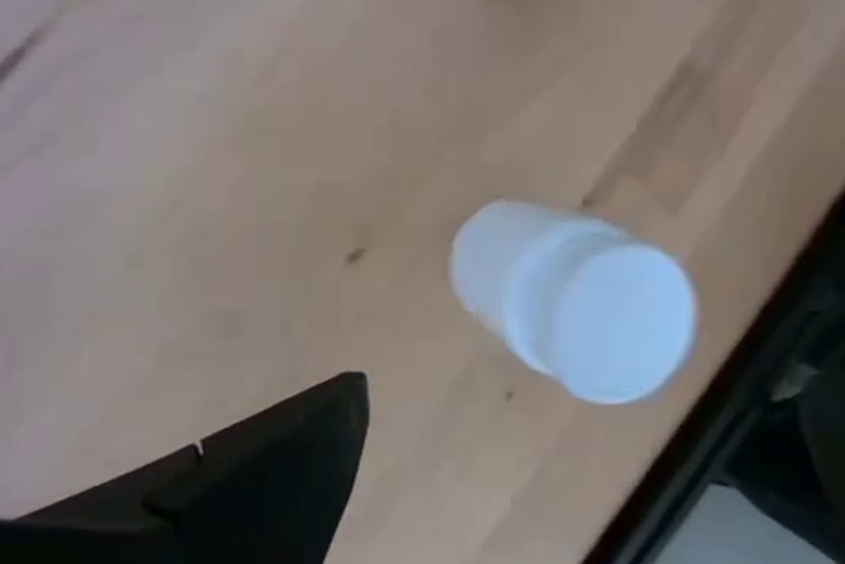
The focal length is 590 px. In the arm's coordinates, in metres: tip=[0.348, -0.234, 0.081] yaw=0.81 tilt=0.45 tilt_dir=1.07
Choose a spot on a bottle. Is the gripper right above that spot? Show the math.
Bottle: pixel (576, 302)
Where the gripper would land: (433, 301)
Offset right in the image: about 0.008 m
Offset up in the image: about 0.015 m
Image right, in the arm's axes = (cos(yaw), sin(yaw)) = (cos(0.81), sin(0.81)) = (0.689, 0.724)
Image up, in the arm's axes = (-sin(yaw), cos(yaw)) = (-0.724, 0.689)
Move = offset right * image right + offset up * image up = 0.008 * (0.689, 0.724) + 0.015 * (-0.724, 0.689) = (-0.005, 0.016) m
New position = tip + move = (0.348, -0.234) + (-0.005, 0.016) = (0.343, -0.218) m
Length of the move = sqrt((-0.005)^2 + 0.016^2) = 0.017 m
Lined up (within 0.02 m)? 0.017 < 0.02, so yes
